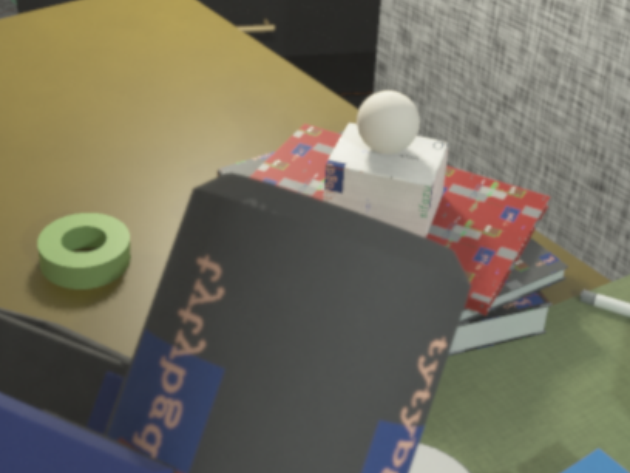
Prompt: Let me know the depth of pixel (584, 422). Roughly is fine.
Response: 68 centimeters

Prompt: Is pixel (264, 272) nearer to the camera than the ball at (388, 122), or the other way round?
Response: Pixel (264, 272)

Prompt: How much farther into the scene does pixel (544, 354) lie than pixel (115, 422)? Roughly is fine.
Response: 49 centimeters

Prompt: Pixel (538, 283) — depth? Roughly is fine.
Response: 74 centimeters

Prompt: Work out how far pixel (342, 193) is from the camera's viewpoint. Roughly is fine.
Response: 75 centimeters

Prompt: Would you say pixel (311, 146) lies more than 40 centimeters from where the camera is?
Response: Yes

